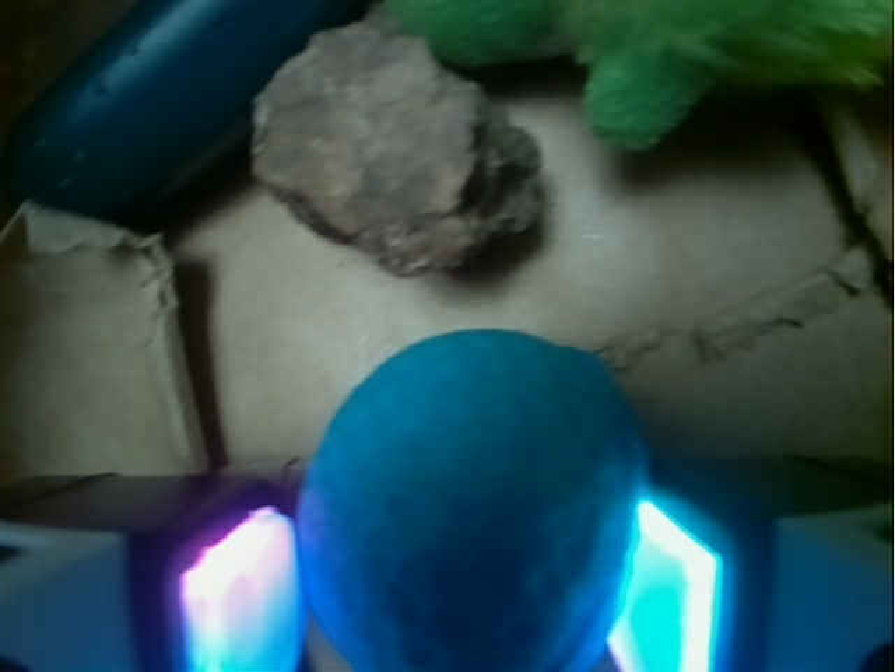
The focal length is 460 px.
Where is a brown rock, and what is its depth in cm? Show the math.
Pixel: (390, 140)
Edge pixels: (289, 59), (485, 243)
Size in the image = sqrt((485 - 289)^2 + (243 - 59)^2) = 269 px
Physical size: about 3.0 cm
Distance from the camera = focal length * physical size / size in the image = 460 * 3.0 / 269 = 5.1 cm
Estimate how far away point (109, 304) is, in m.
0.08
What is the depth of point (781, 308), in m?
0.06
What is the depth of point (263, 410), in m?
0.08
